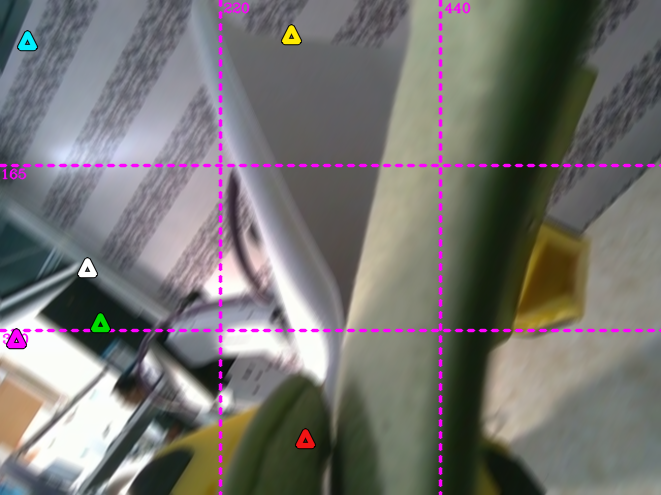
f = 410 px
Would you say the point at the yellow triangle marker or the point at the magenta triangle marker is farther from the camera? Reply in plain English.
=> Looks like the point at the magenta triangle marker.
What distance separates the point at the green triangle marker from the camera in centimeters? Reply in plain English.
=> That's 91.5 cm.
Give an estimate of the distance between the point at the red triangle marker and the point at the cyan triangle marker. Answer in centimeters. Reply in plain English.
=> Somewhere around 90.8 cm.
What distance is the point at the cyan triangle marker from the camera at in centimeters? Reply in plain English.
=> Roughly 69.6 cm from the viewpoint.
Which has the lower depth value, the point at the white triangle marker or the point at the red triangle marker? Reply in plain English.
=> Closer: the point at the red triangle marker
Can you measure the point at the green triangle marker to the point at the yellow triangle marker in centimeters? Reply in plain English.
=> Around 73.6 cm.
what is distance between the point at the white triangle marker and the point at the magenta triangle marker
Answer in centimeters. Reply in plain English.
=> My estimate is 380.1 cm.
